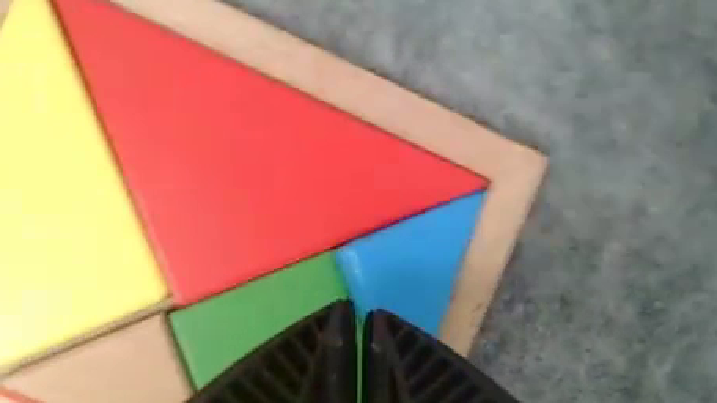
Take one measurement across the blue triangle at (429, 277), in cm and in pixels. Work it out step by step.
Real size ≈ 2.2 cm
Opposite edges: (406, 219), (444, 314)
Size in the image = √((444 − 406)² + (314 − 219)²) = 102 px
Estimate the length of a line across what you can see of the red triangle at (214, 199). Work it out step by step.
Real size ≈ 4.7 cm
Opposite edges: (173, 289), (270, 79)
Size in the image = √((270 − 173)² + (289 − 79)²) = 231 px
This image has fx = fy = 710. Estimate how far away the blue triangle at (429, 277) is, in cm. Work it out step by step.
Depth = focal length × real size ÷ size in the image = 710 × 2.2 ÷ 102 = 15.3 cm
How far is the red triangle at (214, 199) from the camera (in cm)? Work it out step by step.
Depth = focal length × real size ÷ size in the image = 710 × 4.7 ÷ 231 = 14.4 cm
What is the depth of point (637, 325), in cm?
16.8
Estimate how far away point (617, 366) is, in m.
0.17
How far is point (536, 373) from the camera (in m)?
0.17
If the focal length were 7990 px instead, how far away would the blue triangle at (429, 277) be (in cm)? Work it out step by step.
Depth = focal length × real size ÷ size in the image = 7990 × 2.2 ÷ 102 = 172.3 cm
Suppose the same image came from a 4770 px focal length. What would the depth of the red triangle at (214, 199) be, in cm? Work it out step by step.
Depth = focal length × real size ÷ size in the image = 4770 × 4.7 ÷ 231 = 97.1 cm
